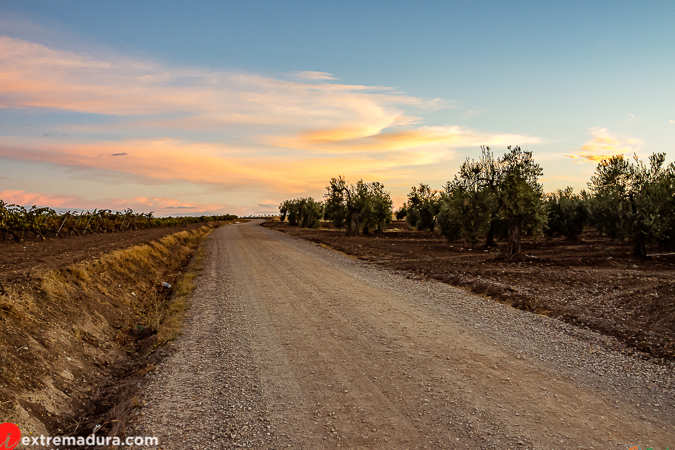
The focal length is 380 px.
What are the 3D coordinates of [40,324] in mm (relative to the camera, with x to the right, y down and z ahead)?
(-5554, 1868, 7175)

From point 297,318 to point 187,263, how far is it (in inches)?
586

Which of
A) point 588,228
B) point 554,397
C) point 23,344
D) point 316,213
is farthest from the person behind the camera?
point 316,213

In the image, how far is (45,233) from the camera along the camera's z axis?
30.3 metres

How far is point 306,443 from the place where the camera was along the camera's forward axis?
437 centimetres

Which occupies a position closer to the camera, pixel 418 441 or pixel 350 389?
pixel 418 441

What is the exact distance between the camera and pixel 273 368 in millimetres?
6515

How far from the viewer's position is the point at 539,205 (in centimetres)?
2558

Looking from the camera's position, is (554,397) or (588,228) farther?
(588,228)

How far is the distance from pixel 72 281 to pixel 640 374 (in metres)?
12.7

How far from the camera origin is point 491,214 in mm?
28043

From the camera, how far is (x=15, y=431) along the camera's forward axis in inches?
179

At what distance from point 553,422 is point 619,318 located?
5959 millimetres

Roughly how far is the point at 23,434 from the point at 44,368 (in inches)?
65.2

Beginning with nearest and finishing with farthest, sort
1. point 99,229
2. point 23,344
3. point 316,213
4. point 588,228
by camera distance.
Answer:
1. point 23,344
2. point 99,229
3. point 588,228
4. point 316,213

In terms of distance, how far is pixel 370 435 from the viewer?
176 inches

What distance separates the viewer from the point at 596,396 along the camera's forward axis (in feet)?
17.4

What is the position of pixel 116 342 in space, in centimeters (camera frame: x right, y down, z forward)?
(-491, 262, 851)

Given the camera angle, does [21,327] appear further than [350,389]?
Yes

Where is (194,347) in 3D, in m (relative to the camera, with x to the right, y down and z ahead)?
(-2.87, 2.48, 7.70)

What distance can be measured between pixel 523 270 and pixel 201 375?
1509 centimetres

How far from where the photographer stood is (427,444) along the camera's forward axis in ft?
14.1

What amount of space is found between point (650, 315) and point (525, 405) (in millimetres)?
6486
